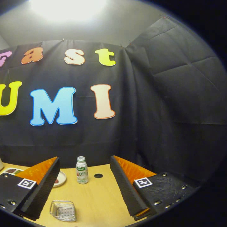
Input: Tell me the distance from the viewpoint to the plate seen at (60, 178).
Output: It's about 15.8 inches away.
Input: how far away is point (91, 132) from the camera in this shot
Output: I'd estimate 27.9 inches.
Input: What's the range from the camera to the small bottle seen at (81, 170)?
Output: Maybe 15.3 inches.
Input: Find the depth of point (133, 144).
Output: 33.3 inches.
